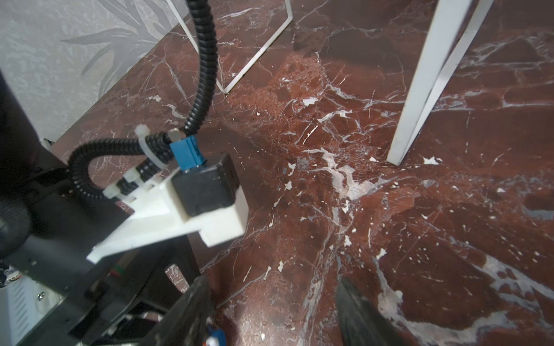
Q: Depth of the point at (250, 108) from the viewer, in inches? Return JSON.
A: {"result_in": 12.2}
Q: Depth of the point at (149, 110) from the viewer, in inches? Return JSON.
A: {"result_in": 16.1}
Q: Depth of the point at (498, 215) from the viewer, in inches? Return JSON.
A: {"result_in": 6.2}
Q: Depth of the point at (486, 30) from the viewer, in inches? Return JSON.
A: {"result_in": 9.3}
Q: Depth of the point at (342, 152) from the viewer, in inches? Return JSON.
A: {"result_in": 8.9}
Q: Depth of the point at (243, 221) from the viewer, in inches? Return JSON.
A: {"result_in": 4.8}
